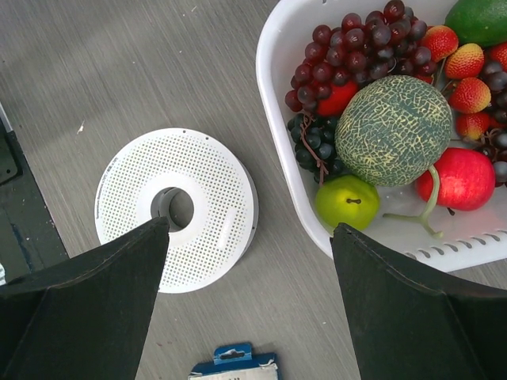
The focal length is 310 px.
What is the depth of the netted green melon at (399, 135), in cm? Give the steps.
Physical span ~ 10.5 cm
Edges: (357, 93), (430, 166)
Span in pixels = sqrt((430 - 357)**2 + (166 - 93)**2) = 103 px
Depth = focal length * physical span / span in pixels = 310 * 10.5 / 103 = 31.6 cm
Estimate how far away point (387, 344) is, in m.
0.09
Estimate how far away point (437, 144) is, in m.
0.30
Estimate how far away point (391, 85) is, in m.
0.31
